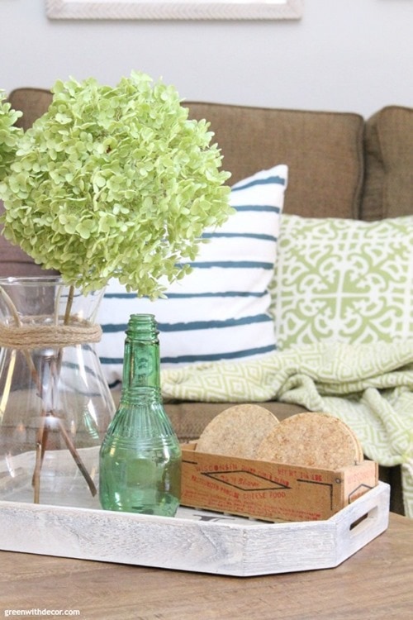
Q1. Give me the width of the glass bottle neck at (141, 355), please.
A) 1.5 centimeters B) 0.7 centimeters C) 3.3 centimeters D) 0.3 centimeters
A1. C

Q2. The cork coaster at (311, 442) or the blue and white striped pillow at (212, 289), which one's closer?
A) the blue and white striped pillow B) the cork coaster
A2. B

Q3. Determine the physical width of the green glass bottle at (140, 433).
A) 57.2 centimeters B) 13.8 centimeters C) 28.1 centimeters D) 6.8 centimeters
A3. D

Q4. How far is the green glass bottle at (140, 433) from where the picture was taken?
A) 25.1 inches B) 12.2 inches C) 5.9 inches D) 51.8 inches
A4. D

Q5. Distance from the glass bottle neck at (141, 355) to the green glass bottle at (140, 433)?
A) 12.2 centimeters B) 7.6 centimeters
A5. B

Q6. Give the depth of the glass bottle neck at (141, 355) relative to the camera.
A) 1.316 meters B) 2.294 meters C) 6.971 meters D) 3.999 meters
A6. A

